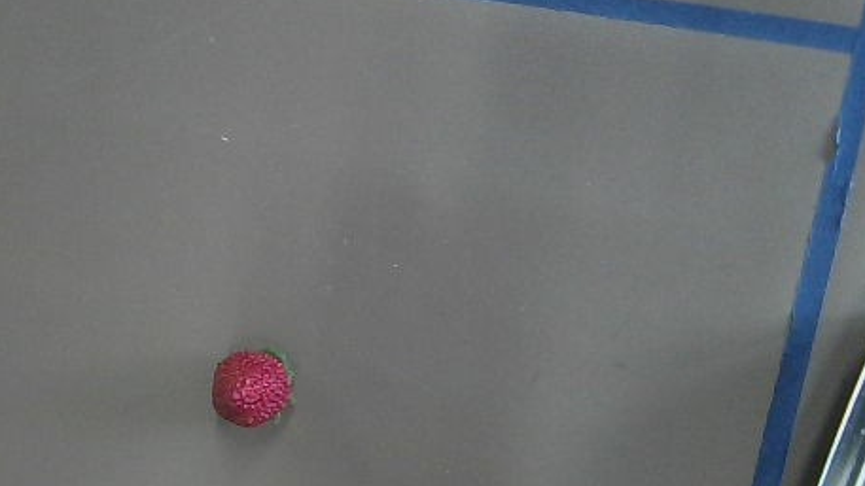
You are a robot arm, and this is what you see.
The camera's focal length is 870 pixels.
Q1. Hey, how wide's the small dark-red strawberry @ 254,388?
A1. 3.2 cm.

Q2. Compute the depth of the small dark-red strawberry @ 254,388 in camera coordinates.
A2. 34.0 cm.

